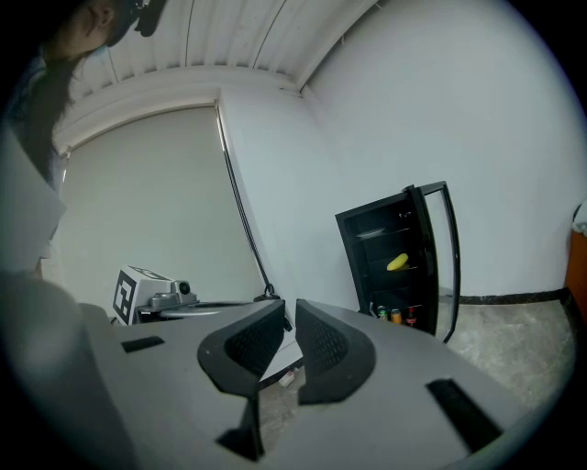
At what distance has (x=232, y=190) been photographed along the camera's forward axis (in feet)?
3.586

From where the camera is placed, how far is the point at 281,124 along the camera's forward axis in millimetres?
1153

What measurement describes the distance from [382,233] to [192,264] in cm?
127.2

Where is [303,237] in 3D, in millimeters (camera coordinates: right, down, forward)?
(69, 33, 1058)

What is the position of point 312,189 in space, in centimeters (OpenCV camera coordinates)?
(15.9, -38.1, 117.7)

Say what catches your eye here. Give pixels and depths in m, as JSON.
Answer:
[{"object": "corn", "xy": [397, 262], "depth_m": 0.649}]

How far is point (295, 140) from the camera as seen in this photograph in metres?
1.196

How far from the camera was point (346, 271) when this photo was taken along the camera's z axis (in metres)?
1.208

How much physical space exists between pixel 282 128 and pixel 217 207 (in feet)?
3.118

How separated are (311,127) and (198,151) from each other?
3.947ft

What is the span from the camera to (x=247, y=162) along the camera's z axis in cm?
94.3

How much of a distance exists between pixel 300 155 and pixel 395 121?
89.3 centimetres

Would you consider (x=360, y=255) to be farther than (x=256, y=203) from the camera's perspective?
No

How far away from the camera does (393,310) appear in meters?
0.699

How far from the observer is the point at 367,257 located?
0.917 metres

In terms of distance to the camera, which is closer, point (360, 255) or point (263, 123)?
point (360, 255)

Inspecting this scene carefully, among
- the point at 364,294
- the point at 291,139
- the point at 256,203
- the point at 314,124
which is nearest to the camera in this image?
the point at 364,294

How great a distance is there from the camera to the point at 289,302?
0.925 meters
